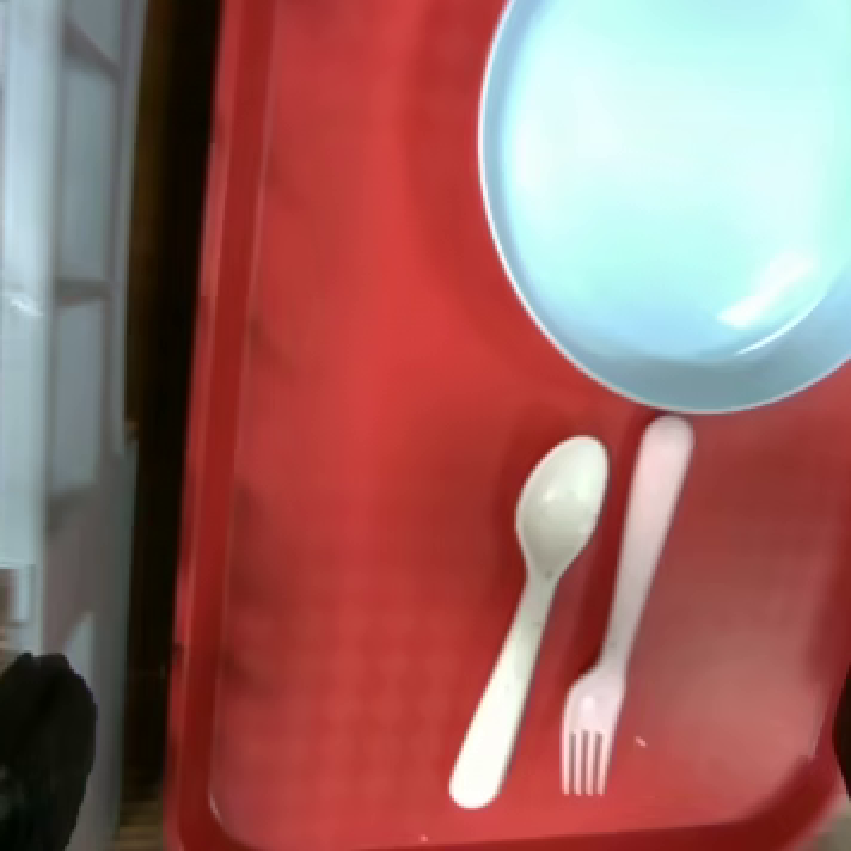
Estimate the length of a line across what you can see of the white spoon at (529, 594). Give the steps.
True span ≈ 15.5 cm
Edges: (460, 803), (582, 438)
Span in the image = √((582 - 460)² + (803 - 438)²) = 385 px
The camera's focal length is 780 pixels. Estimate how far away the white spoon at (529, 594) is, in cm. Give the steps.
Depth = focal length × true span / span in the image = 780 × 15.5 / 385 = 31.4 cm
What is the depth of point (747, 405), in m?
0.29
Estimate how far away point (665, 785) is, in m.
0.34
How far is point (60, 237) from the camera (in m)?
0.15
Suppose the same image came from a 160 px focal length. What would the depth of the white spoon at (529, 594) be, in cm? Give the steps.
Depth = focal length × true span / span in the image = 160 × 15.5 / 385 = 6.4 cm
